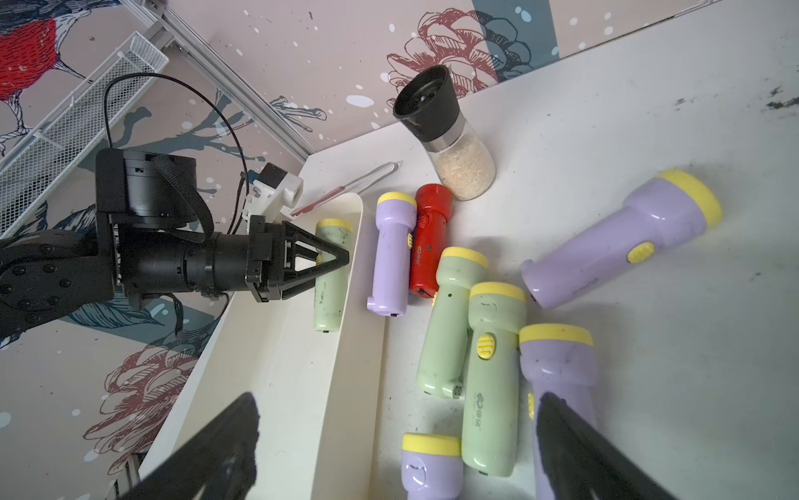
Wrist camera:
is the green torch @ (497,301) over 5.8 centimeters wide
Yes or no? no
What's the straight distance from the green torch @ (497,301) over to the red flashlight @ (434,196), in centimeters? 14.5
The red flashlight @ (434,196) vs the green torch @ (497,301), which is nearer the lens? green torch
